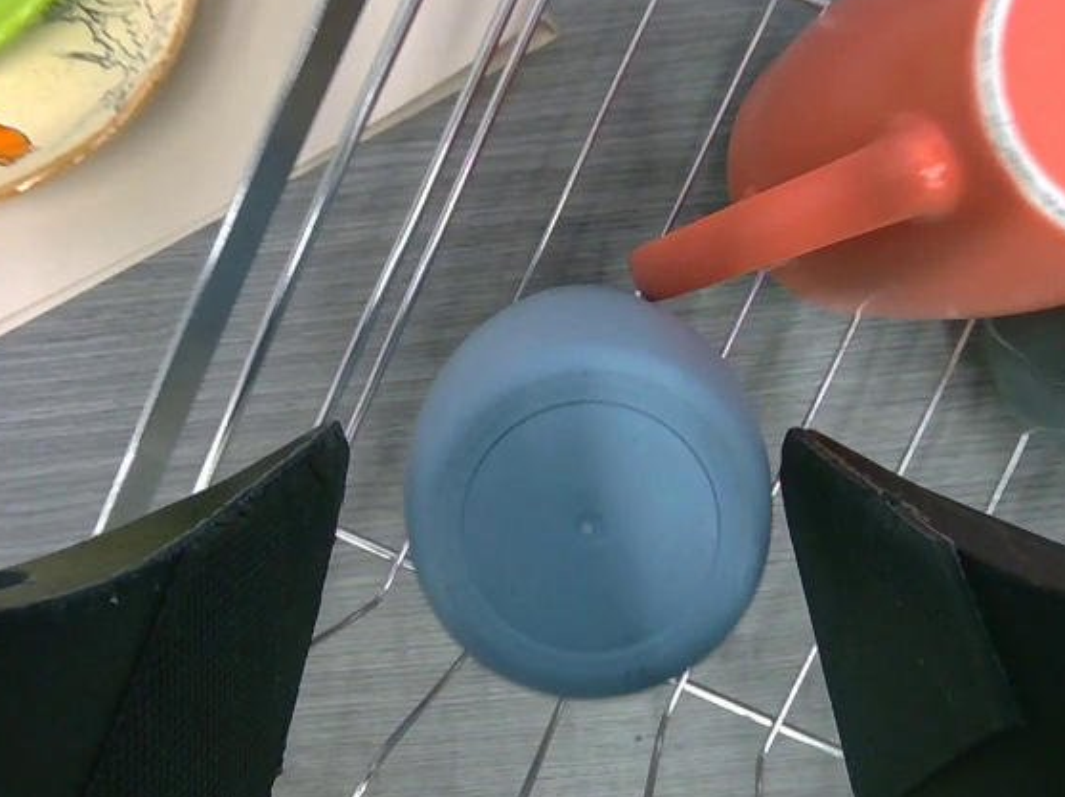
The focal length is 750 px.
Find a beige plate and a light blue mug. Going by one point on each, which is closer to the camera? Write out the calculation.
Beige plate: pixel (54, 96), depth ≈ 21.6 cm
Light blue mug: pixel (589, 474), depth ≈ 10.4 cm
Compare the depths: 10.4 < 21.6
Answer: light blue mug
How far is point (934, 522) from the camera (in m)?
0.10
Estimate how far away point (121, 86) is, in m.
0.21
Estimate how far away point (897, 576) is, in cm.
9.5
